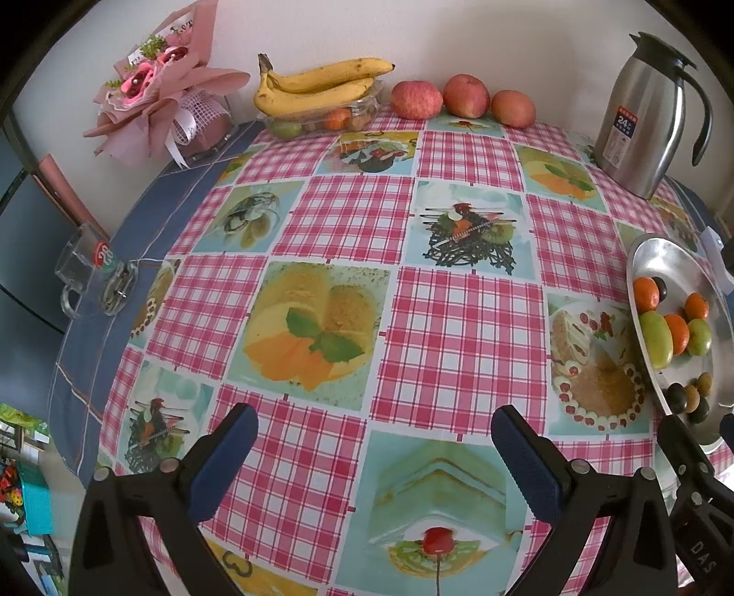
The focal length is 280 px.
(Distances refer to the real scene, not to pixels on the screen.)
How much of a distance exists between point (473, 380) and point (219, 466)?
0.532 ft

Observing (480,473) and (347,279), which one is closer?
(480,473)

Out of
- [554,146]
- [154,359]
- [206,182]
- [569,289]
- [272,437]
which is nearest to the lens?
[272,437]

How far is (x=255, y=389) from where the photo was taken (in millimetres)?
197

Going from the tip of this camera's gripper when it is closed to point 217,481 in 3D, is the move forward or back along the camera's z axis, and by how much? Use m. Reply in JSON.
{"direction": "back", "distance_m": 0.063}

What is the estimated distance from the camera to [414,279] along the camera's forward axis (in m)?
0.22

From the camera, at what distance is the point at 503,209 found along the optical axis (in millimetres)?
247

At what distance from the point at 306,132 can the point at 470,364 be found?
411 millimetres

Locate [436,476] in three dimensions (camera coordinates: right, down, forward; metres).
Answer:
(0.041, 0.097, 0.157)

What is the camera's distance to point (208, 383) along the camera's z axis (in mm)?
204

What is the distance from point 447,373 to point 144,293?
1.153ft

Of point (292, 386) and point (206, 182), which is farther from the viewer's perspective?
point (206, 182)

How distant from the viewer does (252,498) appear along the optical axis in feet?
0.52

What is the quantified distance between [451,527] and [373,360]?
0.13 meters

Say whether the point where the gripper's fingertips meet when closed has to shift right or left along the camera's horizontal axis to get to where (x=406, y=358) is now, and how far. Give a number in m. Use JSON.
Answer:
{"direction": "right", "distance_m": 0.024}

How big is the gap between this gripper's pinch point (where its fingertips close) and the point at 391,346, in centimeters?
7.4

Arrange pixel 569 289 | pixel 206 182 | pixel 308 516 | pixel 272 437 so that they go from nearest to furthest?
1. pixel 308 516
2. pixel 272 437
3. pixel 569 289
4. pixel 206 182

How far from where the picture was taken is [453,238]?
0.778ft

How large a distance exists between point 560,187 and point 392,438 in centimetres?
32.8

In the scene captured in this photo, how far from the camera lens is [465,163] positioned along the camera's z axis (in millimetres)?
280

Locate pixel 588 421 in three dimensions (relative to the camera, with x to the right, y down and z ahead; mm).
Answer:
(160, 73, 154)

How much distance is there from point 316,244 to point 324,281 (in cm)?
4.5

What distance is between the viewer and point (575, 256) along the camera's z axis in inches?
8.41

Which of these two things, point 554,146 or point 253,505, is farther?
point 554,146

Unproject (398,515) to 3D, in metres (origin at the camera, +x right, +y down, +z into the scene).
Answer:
(0.017, 0.121, 0.146)

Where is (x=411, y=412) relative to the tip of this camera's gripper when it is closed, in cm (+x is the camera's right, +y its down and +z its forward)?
(2.6, 2.4, 4.7)

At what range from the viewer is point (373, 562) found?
5.18 inches
